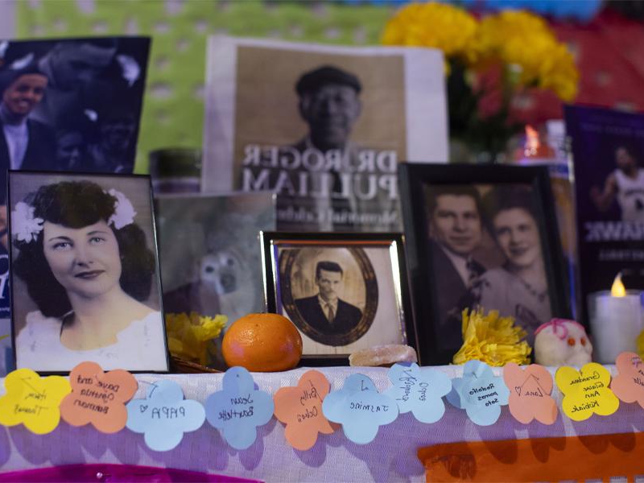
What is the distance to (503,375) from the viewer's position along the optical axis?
0.69 metres

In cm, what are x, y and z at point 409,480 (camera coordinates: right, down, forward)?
(8, 23, 66)

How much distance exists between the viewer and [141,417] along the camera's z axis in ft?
1.97

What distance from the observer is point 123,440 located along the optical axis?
608 millimetres

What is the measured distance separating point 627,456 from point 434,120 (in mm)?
562

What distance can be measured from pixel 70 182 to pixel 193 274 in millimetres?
206

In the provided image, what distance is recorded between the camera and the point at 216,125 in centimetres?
103

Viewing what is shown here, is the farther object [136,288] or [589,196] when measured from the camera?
[589,196]

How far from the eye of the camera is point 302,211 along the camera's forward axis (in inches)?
40.5

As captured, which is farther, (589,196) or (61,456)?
(589,196)

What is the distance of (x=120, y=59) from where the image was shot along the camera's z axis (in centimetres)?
95

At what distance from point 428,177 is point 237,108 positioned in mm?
324

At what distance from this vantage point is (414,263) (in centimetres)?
86

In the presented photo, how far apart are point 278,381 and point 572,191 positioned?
1.92 feet

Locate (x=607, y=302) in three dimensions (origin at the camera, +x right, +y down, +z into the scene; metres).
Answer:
(0.34, 0.07, 0.86)

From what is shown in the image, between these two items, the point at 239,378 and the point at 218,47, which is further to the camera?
the point at 218,47

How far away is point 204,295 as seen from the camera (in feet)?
2.88

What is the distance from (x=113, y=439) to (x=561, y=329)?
1.60 feet

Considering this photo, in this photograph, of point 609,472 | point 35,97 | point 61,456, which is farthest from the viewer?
point 35,97

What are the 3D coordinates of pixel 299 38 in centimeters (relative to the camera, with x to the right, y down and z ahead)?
(-5, -43, 147)

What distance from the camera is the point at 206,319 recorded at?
79 cm

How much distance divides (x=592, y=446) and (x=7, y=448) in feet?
1.80

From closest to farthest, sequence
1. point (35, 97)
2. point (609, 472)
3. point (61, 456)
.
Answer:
point (61, 456) → point (609, 472) → point (35, 97)
